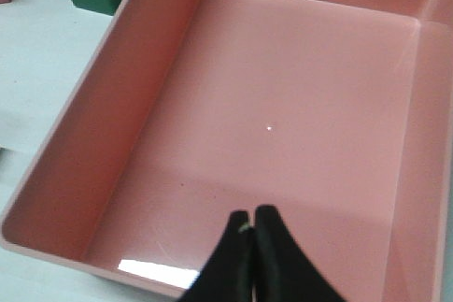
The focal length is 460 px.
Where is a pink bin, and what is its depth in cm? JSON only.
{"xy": [275, 64], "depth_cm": 42.5}
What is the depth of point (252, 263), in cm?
8.9
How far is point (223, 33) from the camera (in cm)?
44.4
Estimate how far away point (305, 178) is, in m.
0.370
